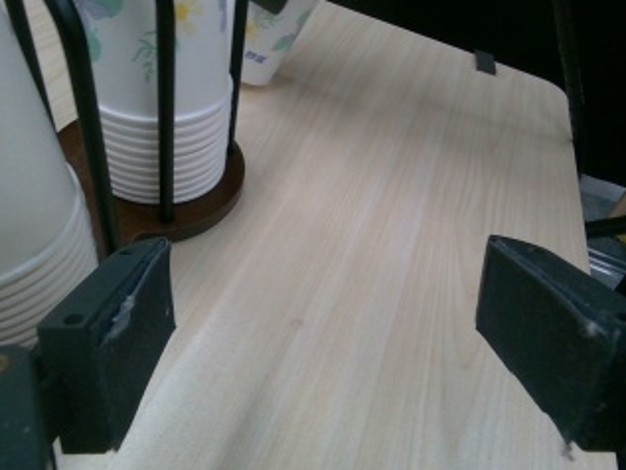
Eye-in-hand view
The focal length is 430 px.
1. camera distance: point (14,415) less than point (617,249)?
yes
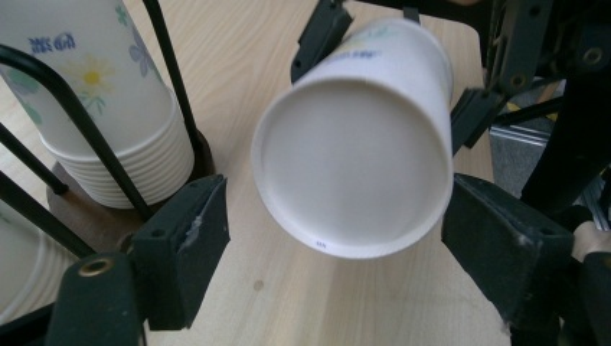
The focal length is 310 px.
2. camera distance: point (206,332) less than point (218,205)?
no
